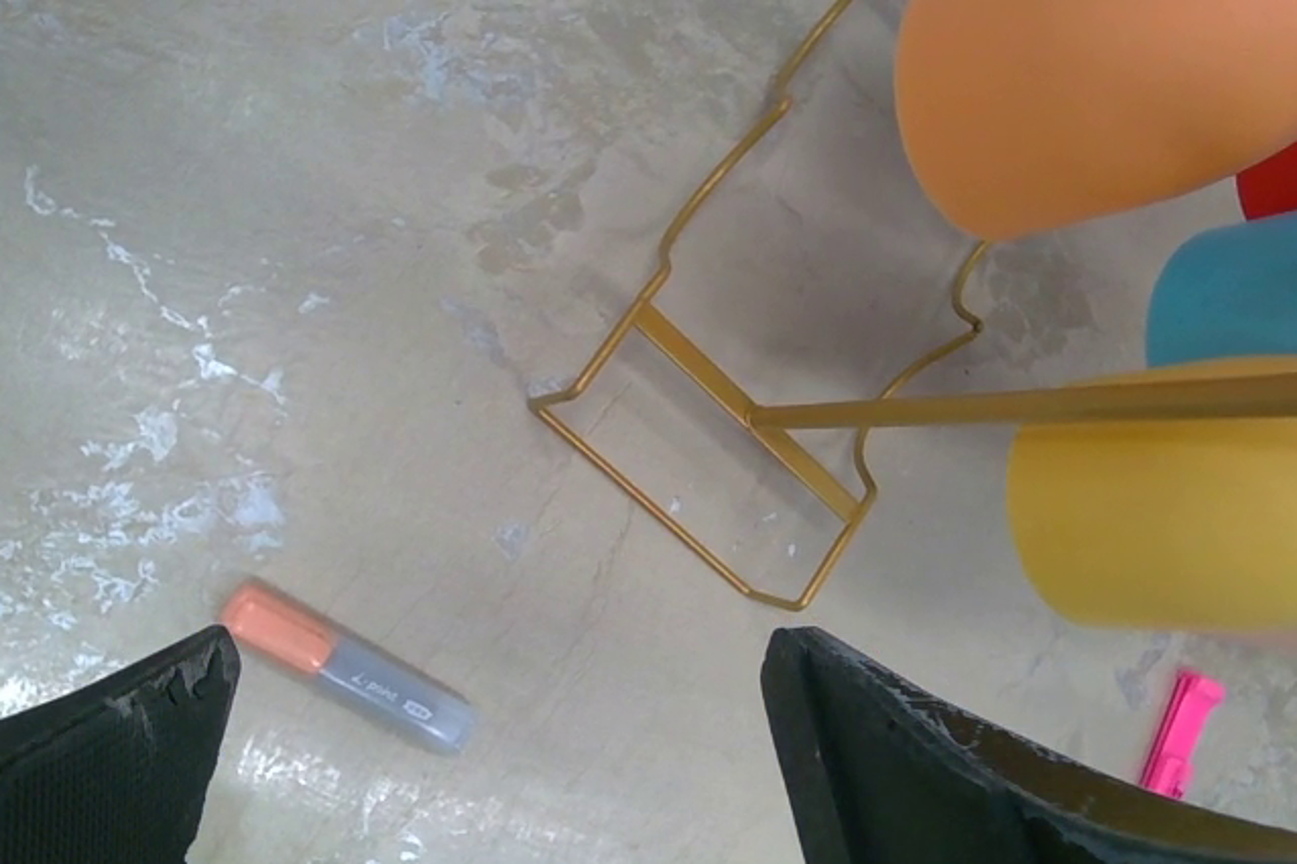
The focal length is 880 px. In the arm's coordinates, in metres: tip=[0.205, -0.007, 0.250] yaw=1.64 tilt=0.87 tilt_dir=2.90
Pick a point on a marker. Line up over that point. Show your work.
Marker: at (273, 625)
Spot straight below the gripper: (353, 546)
Offset right in the picture ≈ -0.034 m
Offset up in the picture ≈ -0.030 m
Picture right, in the arm's axes = (cos(yaw), sin(yaw)) = (cos(1.64), sin(1.64)) = (-0.069, 0.998)
Picture up, in the arm's axes = (-sin(yaw), cos(yaw)) = (-0.998, -0.069)
Move = offset right * picture right + offset up * picture up = -0.034 * (-0.069, 0.998) + (-0.030) * (-0.998, -0.069) = (0.032, -0.032) m
Target = tip + move = (0.205, -0.007) + (0.032, -0.032) = (0.237, -0.039) m
Distance to move = sqrt(0.032^2 + (-0.032)^2) = 0.045 m
Lined up before the move (within 0.02 m)? 0.045 >= 0.02, so no
